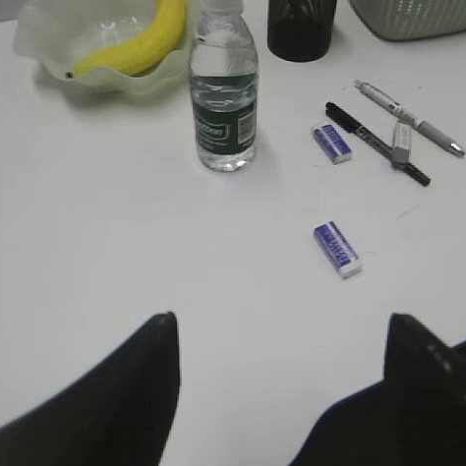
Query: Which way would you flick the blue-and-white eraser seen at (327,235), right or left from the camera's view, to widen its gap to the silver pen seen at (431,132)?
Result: left
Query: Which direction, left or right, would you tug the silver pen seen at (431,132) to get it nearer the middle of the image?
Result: left
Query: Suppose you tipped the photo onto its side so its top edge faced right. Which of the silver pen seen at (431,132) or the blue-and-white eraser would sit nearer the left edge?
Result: the blue-and-white eraser
